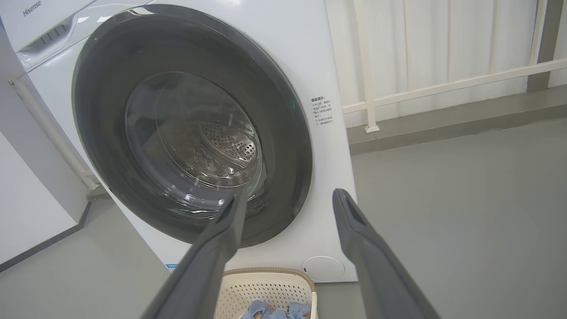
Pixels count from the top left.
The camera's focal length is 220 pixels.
(1) How do the point at (194, 121) and the point at (341, 130) compare, which is closer to the camera?
a: the point at (341, 130)
b: the point at (194, 121)
Solution: a
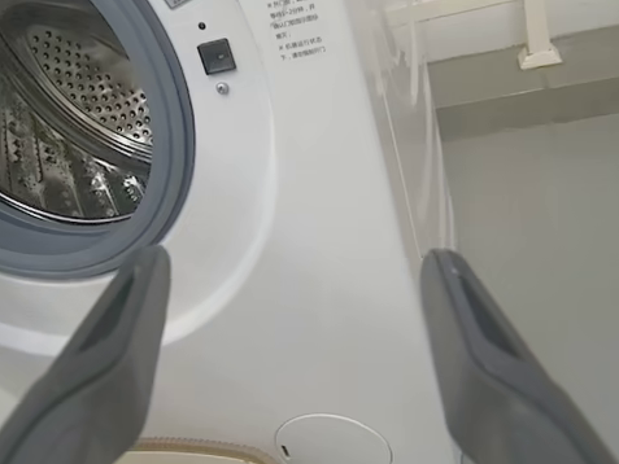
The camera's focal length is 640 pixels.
(2) How do the point at (282, 231) and the point at (47, 12) compare, which is closer to the camera?
a: the point at (47, 12)
b: the point at (282, 231)
Solution: b
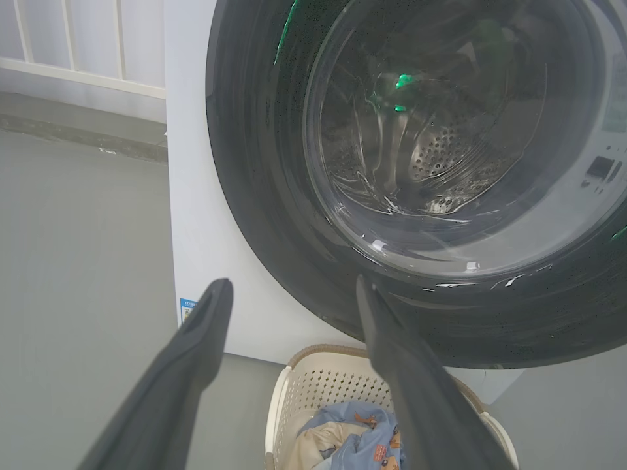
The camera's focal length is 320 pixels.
(3) How do the point at (476, 32) and the point at (85, 136) compare, which is closer to the camera?
a: the point at (476, 32)
b: the point at (85, 136)
Solution: a
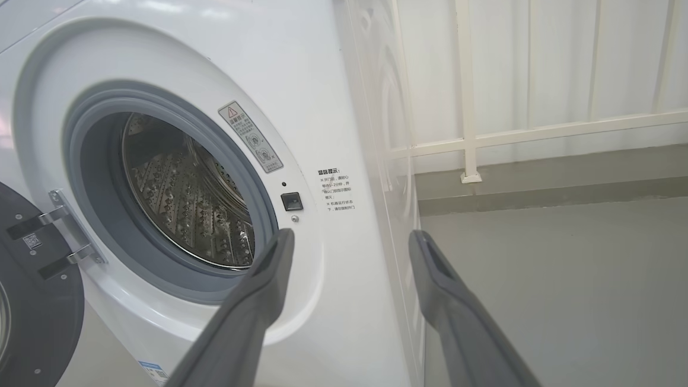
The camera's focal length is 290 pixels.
(4) How do the point at (224, 28) and the point at (156, 322) compare, which is closer to the camera?
a: the point at (156, 322)
b: the point at (224, 28)
Solution: b
